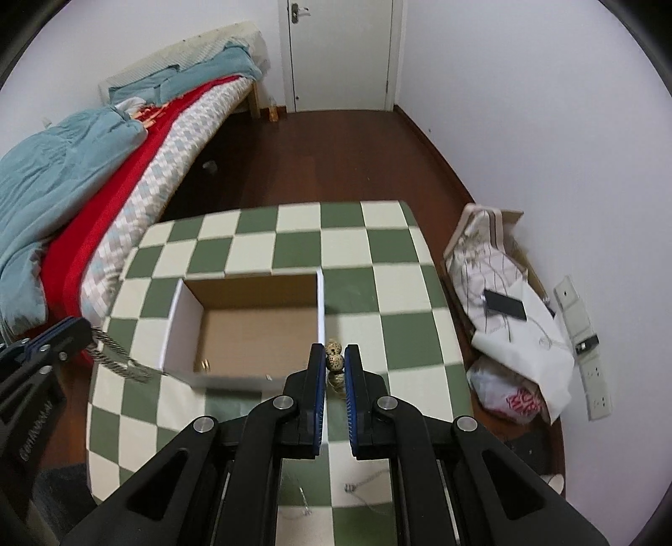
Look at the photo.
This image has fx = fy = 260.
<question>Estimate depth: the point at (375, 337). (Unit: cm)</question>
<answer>31.9 centimetres</answer>
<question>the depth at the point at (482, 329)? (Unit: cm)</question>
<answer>60.4 centimetres</answer>
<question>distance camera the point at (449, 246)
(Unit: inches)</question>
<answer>30.0 inches</answer>
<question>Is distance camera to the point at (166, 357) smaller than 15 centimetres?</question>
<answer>no</answer>
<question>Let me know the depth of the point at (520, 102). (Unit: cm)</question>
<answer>56.3 centimetres</answer>
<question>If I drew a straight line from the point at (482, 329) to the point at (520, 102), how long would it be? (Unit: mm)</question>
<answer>818 millimetres</answer>
